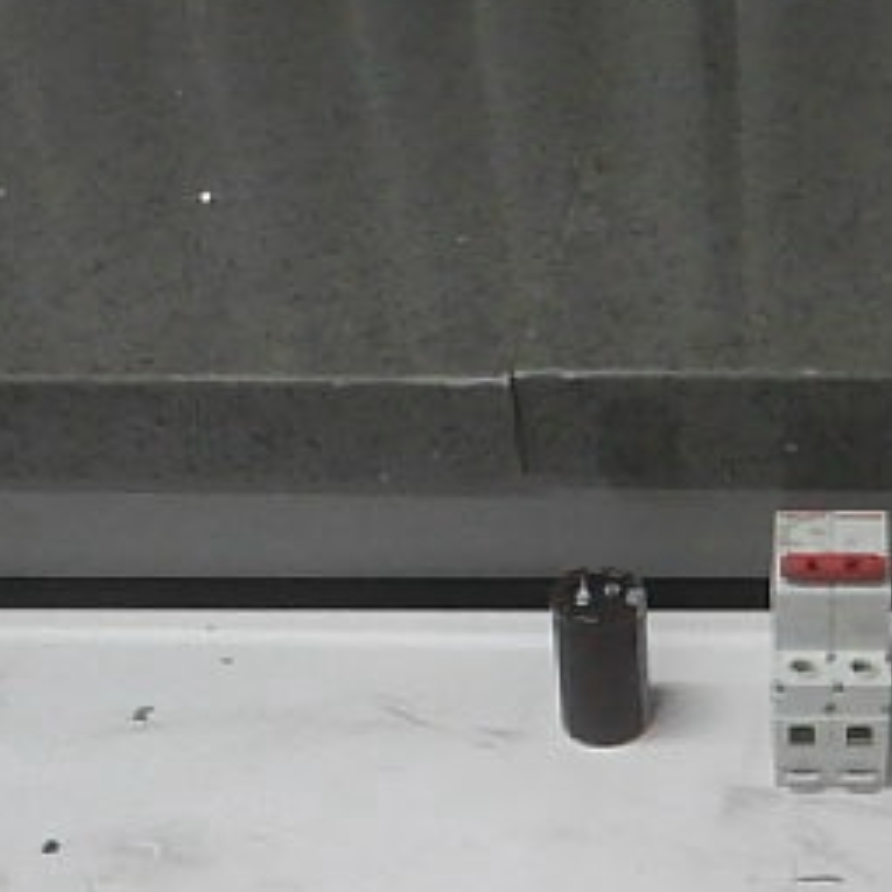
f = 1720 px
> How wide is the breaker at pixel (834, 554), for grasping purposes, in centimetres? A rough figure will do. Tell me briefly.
Edge to edge, the breaker at pixel (834, 554) spans 3 centimetres.
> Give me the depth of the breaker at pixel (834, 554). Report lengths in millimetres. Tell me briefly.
The breaker at pixel (834, 554) appears at a camera distance of 509 millimetres.
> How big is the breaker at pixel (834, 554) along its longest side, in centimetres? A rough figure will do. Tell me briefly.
At full length, the breaker at pixel (834, 554) measures close to 8 centimetres.
